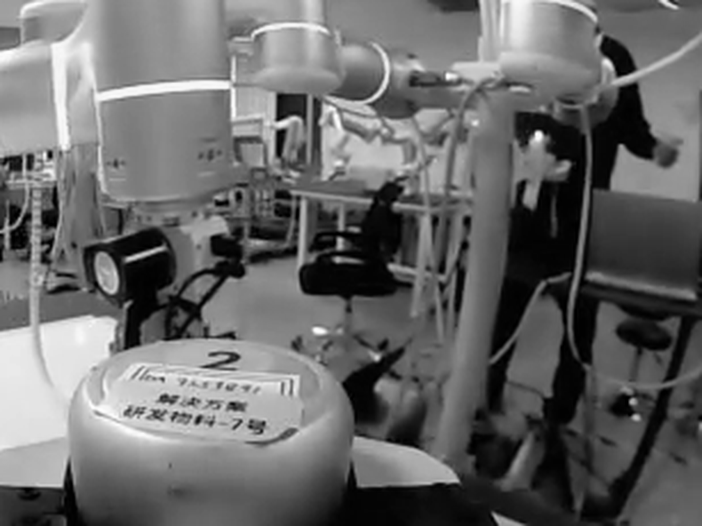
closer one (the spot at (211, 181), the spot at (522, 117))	the spot at (211, 181)
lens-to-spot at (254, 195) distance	454.4 cm
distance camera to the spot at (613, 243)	123.2 cm
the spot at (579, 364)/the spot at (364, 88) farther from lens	the spot at (579, 364)
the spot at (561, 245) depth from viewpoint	114.5 cm
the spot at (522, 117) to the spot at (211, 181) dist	88.9 cm
